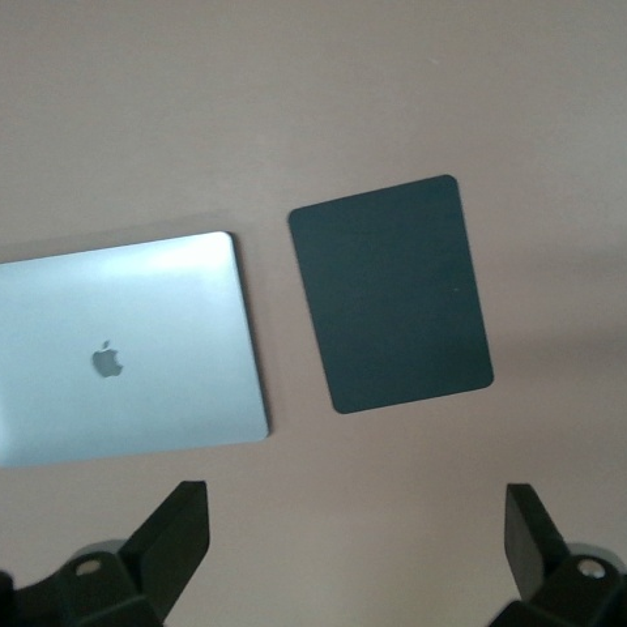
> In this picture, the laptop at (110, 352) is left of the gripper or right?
left
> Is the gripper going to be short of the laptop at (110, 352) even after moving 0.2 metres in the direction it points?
yep
